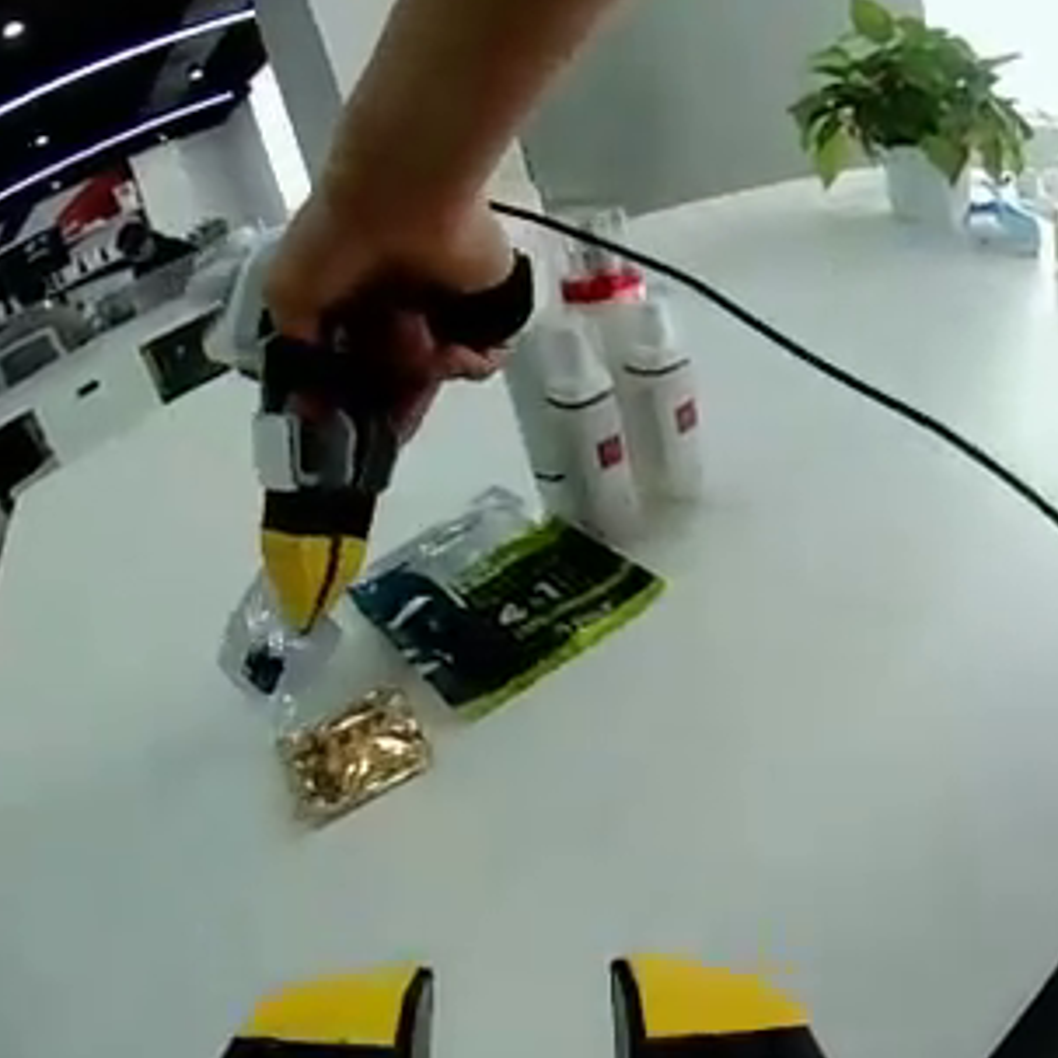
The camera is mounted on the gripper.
In reality, the small gold foil packet @ (354, 755) is 6.2 centimetres wide.
Between the green panel @ (511, 605) and the white desk @ (860, 686), the more distant from the lens is the green panel.
The z-distance from the camera to the small gold foil packet @ (354, 755) is 31.2 centimetres.
